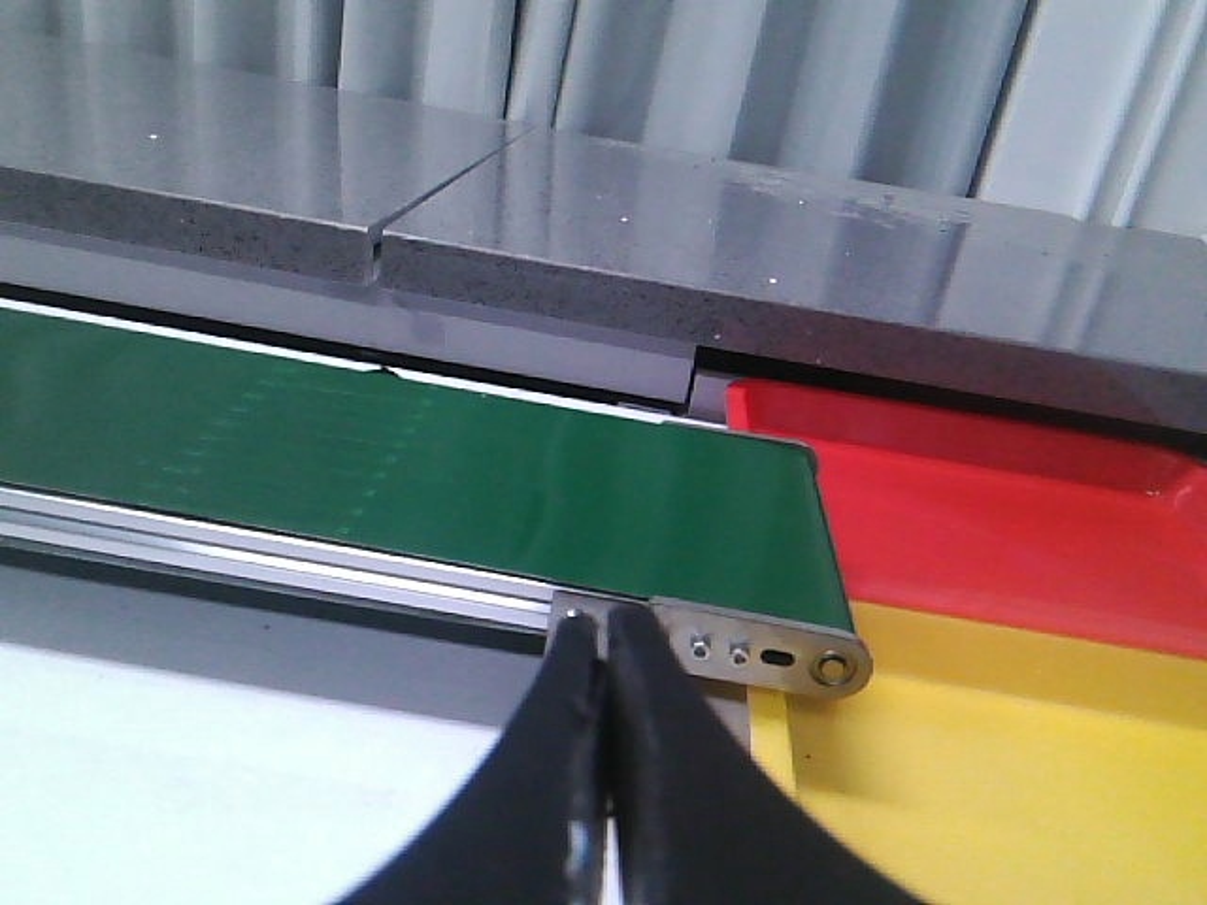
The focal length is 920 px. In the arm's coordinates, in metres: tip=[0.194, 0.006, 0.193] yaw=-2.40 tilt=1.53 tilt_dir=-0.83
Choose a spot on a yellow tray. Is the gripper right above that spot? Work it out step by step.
Yellow tray: pixel (1008, 764)
Spot straight below the gripper: below the image
Error right in the image ≈ 0.169 m
Error up in the image ≈ 0.194 m
Image right, in the arm's axes = (cos(yaw), sin(yaw)) = (cos(-2.40), sin(-2.40)) = (-0.737, -0.675)
Image up, in the arm's axes = (-sin(yaw), cos(yaw)) = (0.675, -0.737)
Move = error right × image right + error up × image up = 0.169 × (-0.737, -0.675) + 0.194 × (0.675, -0.737) = (0.006, -0.257) m
New position = tip + move = (0.194, 0.006) + (0.006, -0.257) = (0.200, -0.251) m
Length of the move = √(0.006² + (-0.257)²) = 0.257 m
Lined up (within 0.02 m)? 0.257 ≥ 0.02, so no
